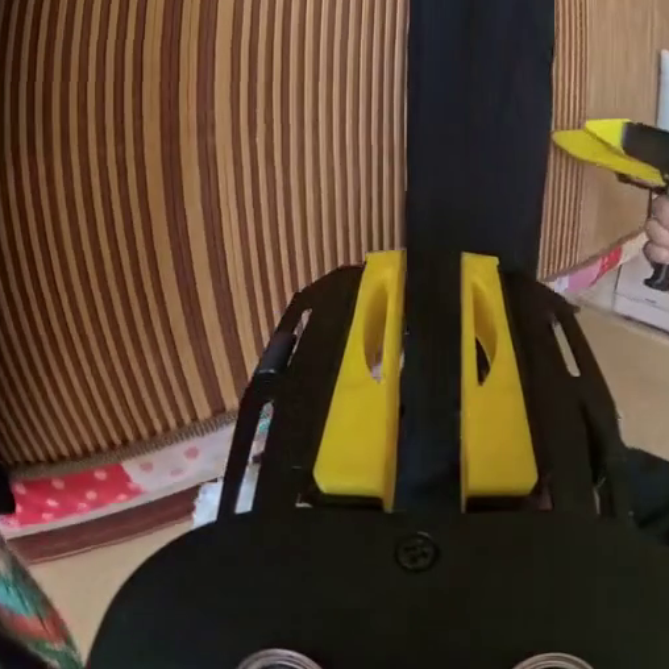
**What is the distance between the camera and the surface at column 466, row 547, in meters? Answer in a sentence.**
Looking through the camera, the surface at column 466, row 547 is about 0.051 meters away.

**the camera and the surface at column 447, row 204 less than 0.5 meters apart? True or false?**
true

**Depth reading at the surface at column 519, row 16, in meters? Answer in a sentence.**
From the viewpoint of this photo, the surface at column 519, row 16 is 0.178 meters away.

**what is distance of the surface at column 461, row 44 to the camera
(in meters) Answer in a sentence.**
The surface at column 461, row 44 has a depth from the camera of 0.176 meters.

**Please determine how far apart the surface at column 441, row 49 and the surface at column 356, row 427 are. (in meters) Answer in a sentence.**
The real-world distance between the surface at column 441, row 49 and the surface at column 356, row 427 is approximately 0.222 meters.

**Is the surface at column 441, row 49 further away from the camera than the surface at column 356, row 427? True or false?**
true

